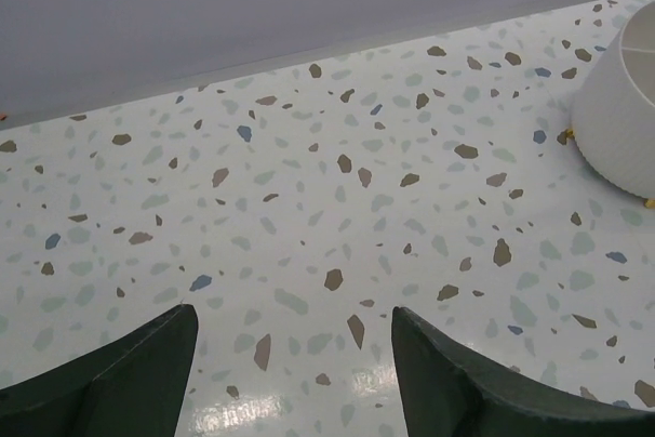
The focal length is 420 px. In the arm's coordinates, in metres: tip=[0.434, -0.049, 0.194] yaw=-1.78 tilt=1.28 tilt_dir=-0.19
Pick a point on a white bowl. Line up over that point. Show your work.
White bowl: pixel (613, 121)
Where the gripper would land: (322, 384)
Offset right in the picture ≈ 0.226 m
Offset up in the picture ≈ 0.178 m
Picture right, in the arm's axes = (cos(yaw), sin(yaw)) = (cos(-1.78), sin(-1.78)) = (-0.208, -0.978)
Picture up, in the arm's axes = (-sin(yaw), cos(yaw)) = (0.978, -0.208)
Move = offset right × picture right + offset up × picture up = 0.226 × (-0.208, -0.978) + 0.178 × (0.978, -0.208) = (0.127, -0.258) m
New position = tip + move = (0.434, -0.049) + (0.127, -0.258) = (0.561, -0.307) m
Length of the move = √(0.127² + (-0.258)²) = 0.288 m
Already lined up (within 0.02 m)? 0.288 ≥ 0.02, so no
